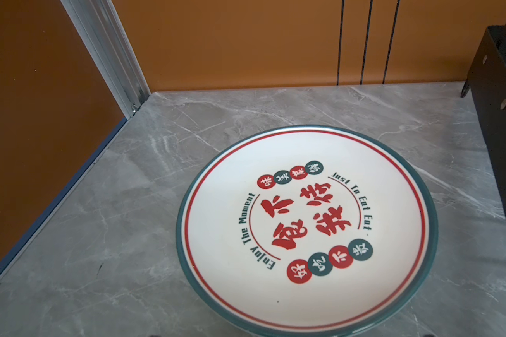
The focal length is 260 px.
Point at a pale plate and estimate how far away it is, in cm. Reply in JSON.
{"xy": [307, 224], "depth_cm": 21.8}
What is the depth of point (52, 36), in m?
0.303
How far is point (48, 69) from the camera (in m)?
0.297
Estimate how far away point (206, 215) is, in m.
0.219
